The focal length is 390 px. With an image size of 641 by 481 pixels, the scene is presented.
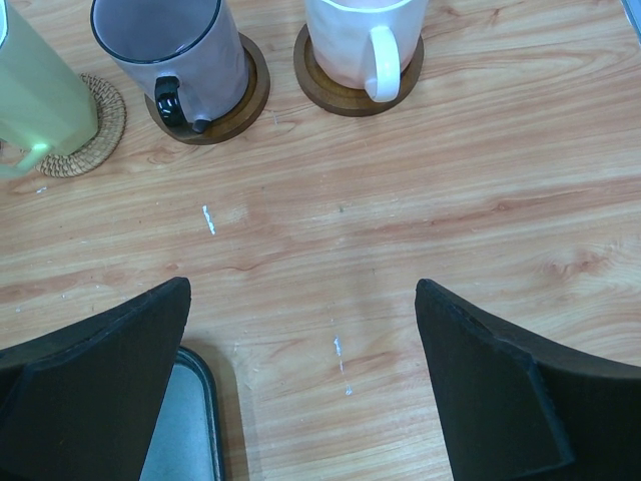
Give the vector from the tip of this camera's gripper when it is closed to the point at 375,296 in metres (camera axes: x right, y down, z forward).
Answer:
(0.049, 0.024, 0.143)

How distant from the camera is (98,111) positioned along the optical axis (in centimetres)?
34.3

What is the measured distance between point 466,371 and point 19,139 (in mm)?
333

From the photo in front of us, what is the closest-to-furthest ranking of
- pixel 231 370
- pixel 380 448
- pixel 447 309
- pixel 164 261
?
pixel 447 309
pixel 380 448
pixel 231 370
pixel 164 261

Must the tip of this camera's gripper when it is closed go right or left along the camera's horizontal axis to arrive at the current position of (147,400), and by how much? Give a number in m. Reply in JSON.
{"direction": "left", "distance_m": 0.044}

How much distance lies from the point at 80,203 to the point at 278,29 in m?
0.233

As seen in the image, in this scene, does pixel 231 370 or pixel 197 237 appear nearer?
pixel 231 370

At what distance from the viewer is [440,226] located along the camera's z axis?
299 millimetres

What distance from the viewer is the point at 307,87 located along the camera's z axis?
325 millimetres

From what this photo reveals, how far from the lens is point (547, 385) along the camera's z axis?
0.065 metres

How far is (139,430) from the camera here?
0.358ft

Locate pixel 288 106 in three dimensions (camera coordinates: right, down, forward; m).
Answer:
(-0.025, -0.112, 0.334)

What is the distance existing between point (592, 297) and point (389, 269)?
14.6cm

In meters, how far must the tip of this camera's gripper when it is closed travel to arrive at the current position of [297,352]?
0.153

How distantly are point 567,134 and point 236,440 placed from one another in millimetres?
344

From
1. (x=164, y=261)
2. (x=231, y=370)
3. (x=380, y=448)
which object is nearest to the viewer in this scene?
(x=380, y=448)

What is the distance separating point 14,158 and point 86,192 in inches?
3.21

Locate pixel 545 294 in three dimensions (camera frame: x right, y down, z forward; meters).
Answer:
(0.166, 0.041, 0.281)

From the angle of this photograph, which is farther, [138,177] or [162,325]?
[138,177]

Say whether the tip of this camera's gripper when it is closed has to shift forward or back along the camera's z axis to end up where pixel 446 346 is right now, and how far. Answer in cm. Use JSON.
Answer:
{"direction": "back", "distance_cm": 3.4}

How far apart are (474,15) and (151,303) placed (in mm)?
360

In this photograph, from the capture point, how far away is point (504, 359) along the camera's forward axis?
3.15 inches

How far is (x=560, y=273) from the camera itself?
0.930 feet

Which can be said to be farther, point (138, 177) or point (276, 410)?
point (138, 177)

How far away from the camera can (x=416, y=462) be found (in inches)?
10.37

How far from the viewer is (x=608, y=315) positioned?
27.4 cm

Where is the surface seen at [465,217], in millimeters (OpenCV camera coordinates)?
(114, -15, 299)
